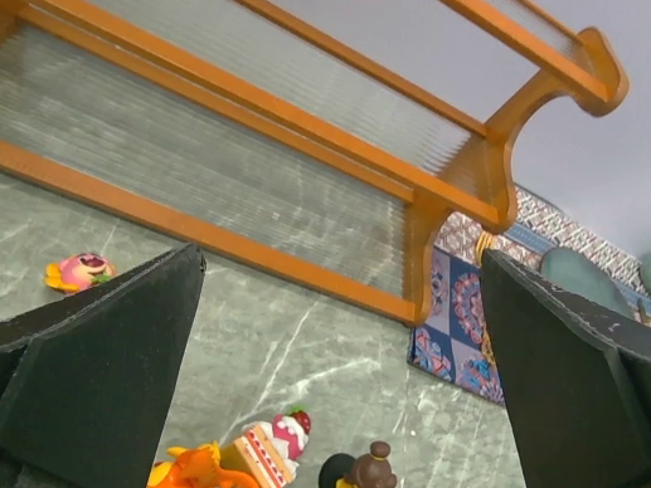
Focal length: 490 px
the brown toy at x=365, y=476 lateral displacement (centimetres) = 1.1 to the right
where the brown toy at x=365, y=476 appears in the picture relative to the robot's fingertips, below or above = below
